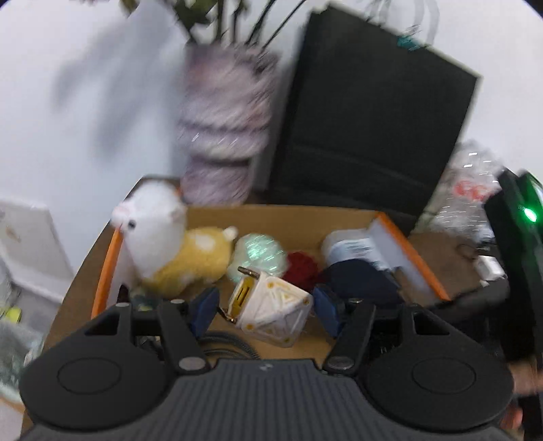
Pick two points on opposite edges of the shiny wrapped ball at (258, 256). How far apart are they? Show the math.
Real size ≈ 5.7 cm
Opposite edges: (230, 261), (285, 252)
Size in the image = sqrt((285 - 230)^2 + (261 - 252)^2) = 56 px
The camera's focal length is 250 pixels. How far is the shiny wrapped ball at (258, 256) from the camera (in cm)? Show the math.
Depth = focal length * real size / size in the image = 250 * 5.7 / 56 = 25.4 cm
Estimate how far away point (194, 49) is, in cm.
23.0
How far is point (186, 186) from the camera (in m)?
0.367
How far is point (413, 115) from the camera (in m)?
0.284
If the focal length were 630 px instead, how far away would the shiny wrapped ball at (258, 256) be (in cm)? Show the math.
Depth = focal length * real size / size in the image = 630 * 5.7 / 56 = 64.1 cm
